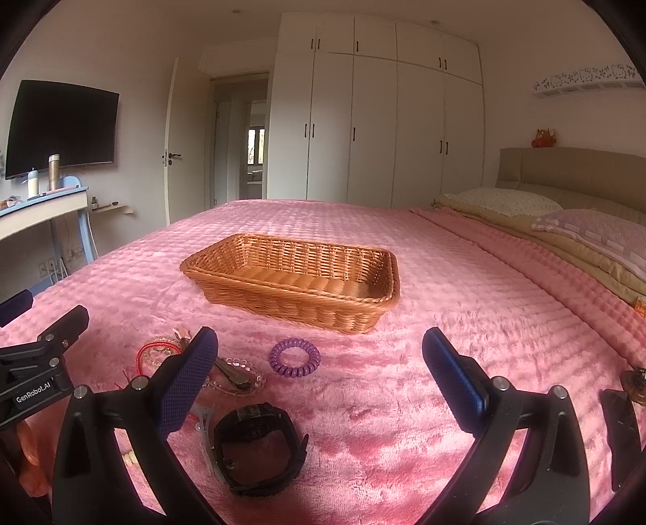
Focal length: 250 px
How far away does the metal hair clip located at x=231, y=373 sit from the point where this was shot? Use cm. approx. 20.3 centimetres
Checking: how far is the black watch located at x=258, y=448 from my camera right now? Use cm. approx. 14.0 centimetres
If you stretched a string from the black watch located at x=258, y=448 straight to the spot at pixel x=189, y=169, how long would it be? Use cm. approx. 281.9 centimetres
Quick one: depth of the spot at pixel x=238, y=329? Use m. approx. 0.281 metres
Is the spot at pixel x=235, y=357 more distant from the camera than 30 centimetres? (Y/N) N
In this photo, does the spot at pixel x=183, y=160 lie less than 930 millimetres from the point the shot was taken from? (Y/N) N
